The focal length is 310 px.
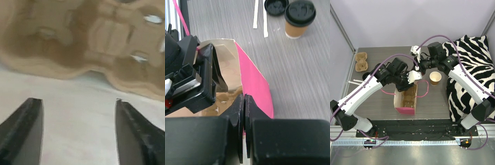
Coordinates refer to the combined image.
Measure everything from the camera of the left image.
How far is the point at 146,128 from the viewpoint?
4.23 inches

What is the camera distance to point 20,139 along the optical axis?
0.10 metres

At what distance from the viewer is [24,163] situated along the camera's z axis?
11.1 centimetres

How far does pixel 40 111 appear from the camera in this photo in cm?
14.7

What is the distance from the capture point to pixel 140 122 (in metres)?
0.12

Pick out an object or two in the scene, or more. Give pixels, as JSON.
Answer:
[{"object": "brown moulded cup carrier", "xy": [98, 33]}]
